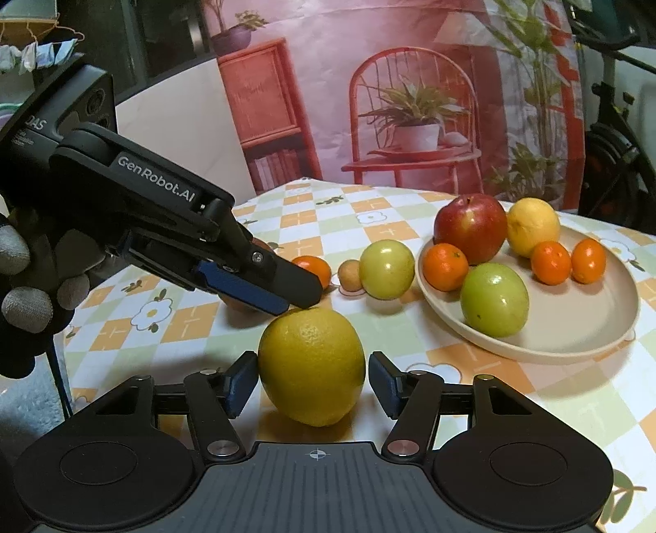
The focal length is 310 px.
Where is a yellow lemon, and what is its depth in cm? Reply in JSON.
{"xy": [310, 354], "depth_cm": 11.7}
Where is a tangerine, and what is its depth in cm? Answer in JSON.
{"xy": [445, 265], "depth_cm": 21.0}
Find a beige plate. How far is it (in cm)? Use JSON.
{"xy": [575, 322], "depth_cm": 15.9}
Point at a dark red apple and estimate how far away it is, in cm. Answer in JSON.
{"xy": [472, 222], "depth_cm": 21.2}
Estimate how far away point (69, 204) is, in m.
0.106
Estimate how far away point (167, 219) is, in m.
0.103
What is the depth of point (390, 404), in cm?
9.9
